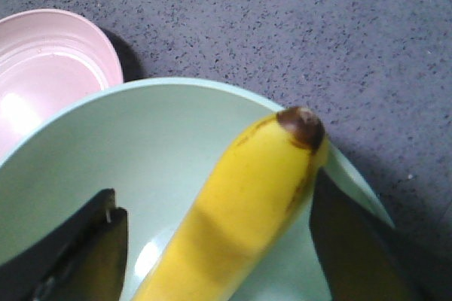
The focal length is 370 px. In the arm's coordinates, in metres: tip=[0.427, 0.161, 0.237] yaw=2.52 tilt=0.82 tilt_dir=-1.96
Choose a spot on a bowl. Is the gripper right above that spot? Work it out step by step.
Bowl: at (148, 138)
Going straight down, the gripper lands at: (233, 223)
Gap right in the picture ≈ -0.053 m
Gap up in the picture ≈ 0.052 m
Picture right, in the arm's axes = (cos(yaw), sin(yaw)) = (cos(2.52), sin(2.52)) = (-0.813, 0.582)
Picture up, in the arm's axes = (-sin(yaw), cos(yaw)) = (-0.582, -0.813)
Move = gap right · picture right + gap up · picture up = -0.053 · (-0.813, 0.582) + 0.052 · (-0.582, -0.813) = (0.013, -0.073) m
Goal = tip + move = (0.427, 0.161) + (0.013, -0.073) = (0.440, 0.088) m
Distance to move = √(0.013² + (-0.073)²) = 0.074 m
Lined up (within 0.02 m)? 0.074 ≥ 0.02, so no
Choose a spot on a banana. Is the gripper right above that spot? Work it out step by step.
Banana: at (255, 192)
Going straight down, the gripper lands at: (233, 223)
Gap right in the picture ≈ 0.010 m
Gap up in the picture ≈ 0.008 m
Picture right, in the arm's axes = (cos(yaw), sin(yaw)) = (cos(2.52), sin(2.52)) = (-0.813, 0.582)
Picture up, in the arm's axes = (-sin(yaw), cos(yaw)) = (-0.582, -0.813)
Move = gap right · picture right + gap up · picture up = 0.010 · (-0.813, 0.582) + 0.008 · (-0.582, -0.813) = (-0.013, -0.001) m
Goal = tip + move = (0.427, 0.161) + (-0.013, -0.001) = (0.414, 0.160) m
Distance to move = √((-0.013)² + (-0.001)²) = 0.013 m
Lined up (within 0.02 m)? 0.013 < 0.02, so yes
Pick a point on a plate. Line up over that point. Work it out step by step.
Plate: at (38, 60)
Going straight down, the gripper lands at: (233, 223)
Gap right in the picture ≈ -0.183 m
Gap up in the picture ≈ 0.157 m
Picture right, in the arm's axes = (cos(yaw), sin(yaw)) = (cos(2.52), sin(2.52)) = (-0.813, 0.582)
Picture up, in the arm's axes = (-sin(yaw), cos(yaw)) = (-0.582, -0.813)
Move = gap right · picture right + gap up · picture up = -0.183 · (-0.813, 0.582) + 0.157 · (-0.582, -0.813) = (0.057, -0.234) m
Goal = tip + move = (0.427, 0.161) + (0.057, -0.234) = (0.484, -0.073) m
Distance to move = √(0.057² + (-0.234)²) = 0.241 m
Lined up already (within 0.02 m)? 0.241 ≥ 0.02, so no
